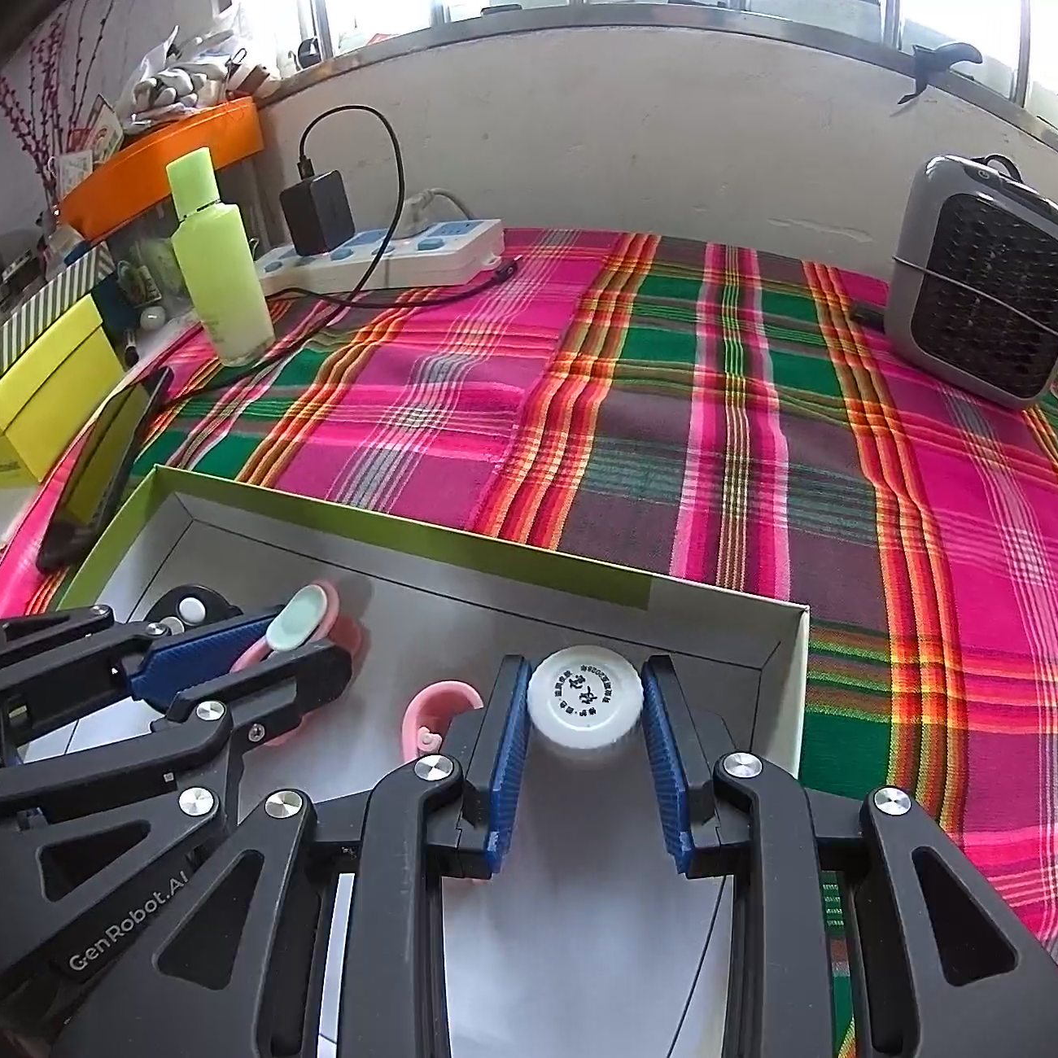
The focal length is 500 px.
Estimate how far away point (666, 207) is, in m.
0.386
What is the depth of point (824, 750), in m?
0.119
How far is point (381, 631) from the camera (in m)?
0.144
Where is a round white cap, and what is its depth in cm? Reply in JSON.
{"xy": [586, 696], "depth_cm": 11.0}
